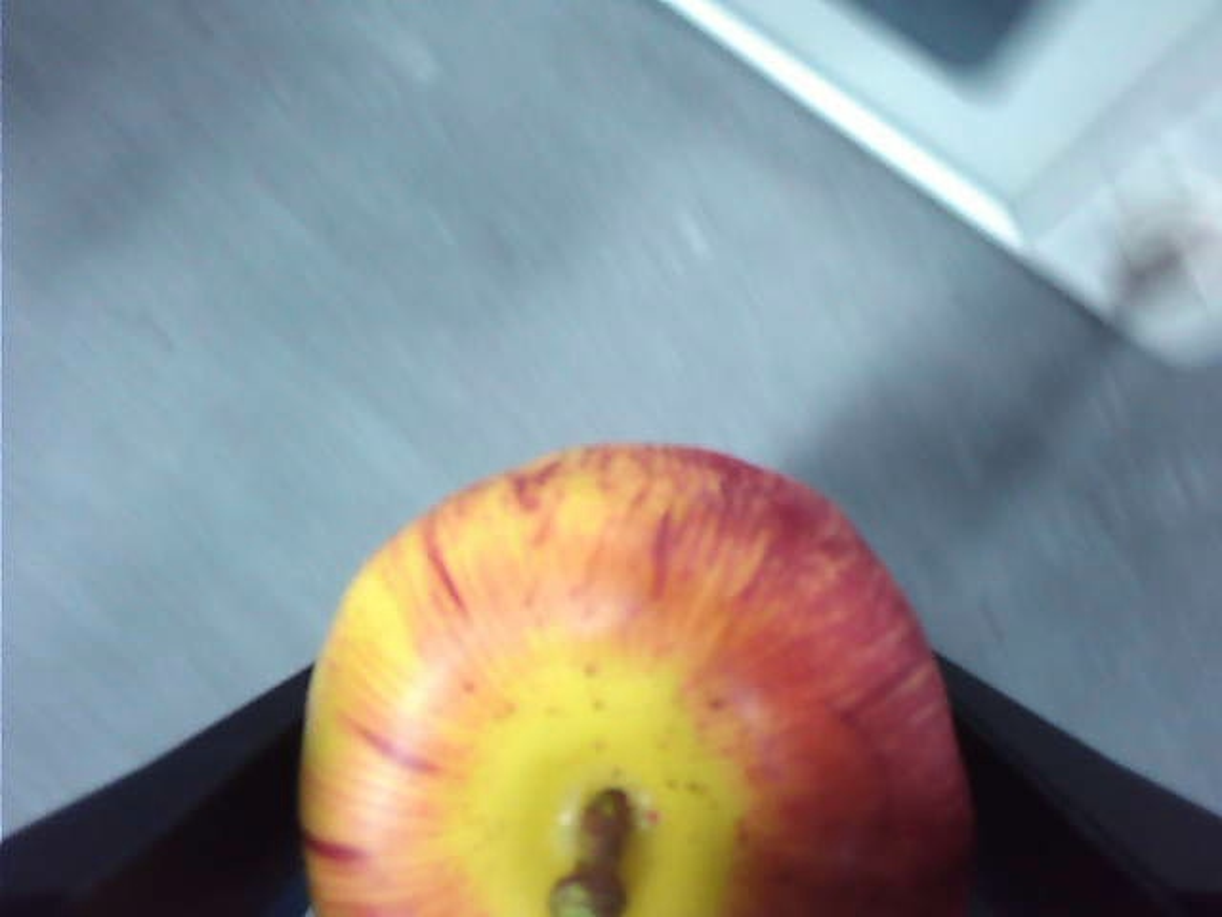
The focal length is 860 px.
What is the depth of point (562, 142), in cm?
31.1
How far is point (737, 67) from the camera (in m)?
0.32
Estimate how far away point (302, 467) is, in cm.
29.2
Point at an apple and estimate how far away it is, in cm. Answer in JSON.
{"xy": [631, 698], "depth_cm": 6.8}
